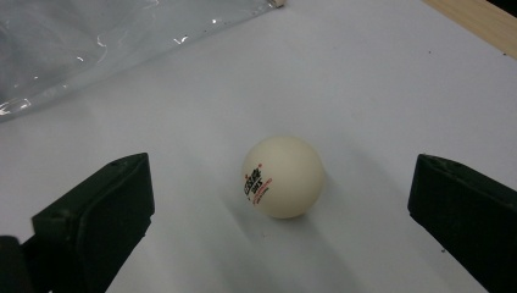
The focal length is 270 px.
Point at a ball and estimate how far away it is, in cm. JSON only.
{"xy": [282, 177], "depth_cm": 11.1}
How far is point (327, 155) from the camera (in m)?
0.157
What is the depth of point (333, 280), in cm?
12.5
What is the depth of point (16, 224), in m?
0.131
